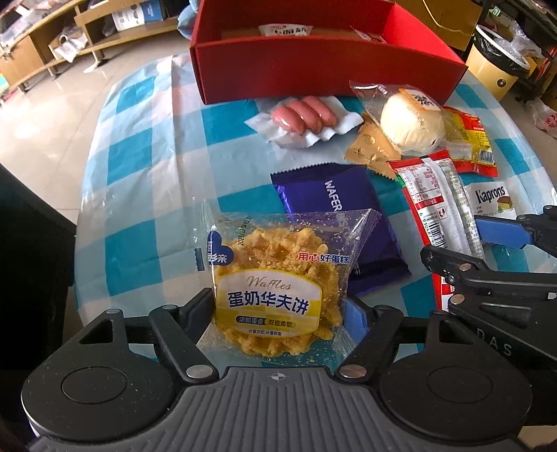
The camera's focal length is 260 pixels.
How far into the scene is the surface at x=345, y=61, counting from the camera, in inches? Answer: I'd estimate 7.3 inches.
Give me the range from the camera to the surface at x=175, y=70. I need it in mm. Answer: Looks like 264 millimeters.
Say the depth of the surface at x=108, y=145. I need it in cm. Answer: It's 22.9 centimeters away.
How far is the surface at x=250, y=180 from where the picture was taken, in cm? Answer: Around 20.3 centimeters.
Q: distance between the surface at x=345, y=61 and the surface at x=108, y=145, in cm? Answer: Around 25.5 centimeters.
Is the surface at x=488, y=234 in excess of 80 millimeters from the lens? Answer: yes
